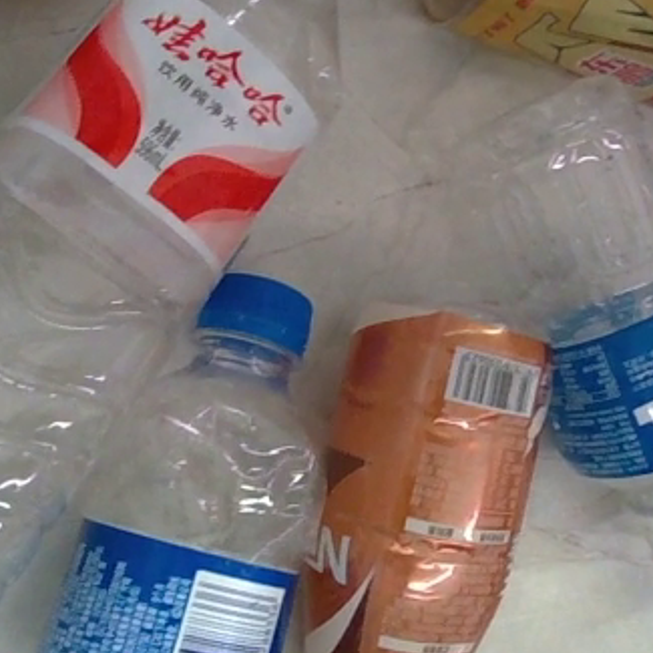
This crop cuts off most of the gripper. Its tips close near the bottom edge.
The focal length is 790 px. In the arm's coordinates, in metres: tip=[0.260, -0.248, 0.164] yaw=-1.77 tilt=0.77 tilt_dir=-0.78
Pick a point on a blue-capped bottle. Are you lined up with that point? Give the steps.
Blue-capped bottle: pixel (195, 581)
Spot straight below the gripper: (161, 555)
Offset right in the picture: about 0.007 m
Offset up in the picture: about -0.006 m
Picture right, in the arm's axes = (cos(yaw), sin(yaw)) = (cos(-1.77), sin(-1.77)) = (-0.198, -0.980)
Picture up, in the arm's axes = (-sin(yaw), cos(yaw)) = (0.980, -0.198)
Move = offset right * picture right + offset up * picture up = 0.007 * (-0.198, -0.980) + (-0.006) * (0.980, -0.198) = (-0.007, -0.006) m
Goal = tip + move = (0.260, -0.248) + (-0.007, -0.006) = (0.253, -0.254) m
Length of the move = sqrt((-0.007)^2 + (-0.006)^2) = 0.009 m
Lined up (within 0.02 m)? 0.009 < 0.02, so yes
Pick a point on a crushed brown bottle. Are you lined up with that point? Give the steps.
Crushed brown bottle: pixel (426, 521)
Spot straight below the gripper: (161, 555)
Offset right in the picture: about 0.065 m
Offset up in the picture: about 0.005 m
Picture right, in the arm's axes = (cos(yaw), sin(yaw)) = (cos(-1.77), sin(-1.77)) = (-0.198, -0.980)
Picture up, in the arm's axes = (-sin(yaw), cos(yaw)) = (0.980, -0.198)
Move = offset right * picture right + offset up * picture up = 0.065 * (-0.198, -0.980) + 0.005 * (0.980, -0.198) = (-0.008, -0.065) m
Goal = tip + move = (0.260, -0.248) + (-0.008, -0.065) = (0.252, -0.313) m
Length of the move = sqrt((-0.008)^2 + (-0.065)^2) = 0.065 m
Lined up (within 0.02 m)? 0.065 >= 0.02, so no
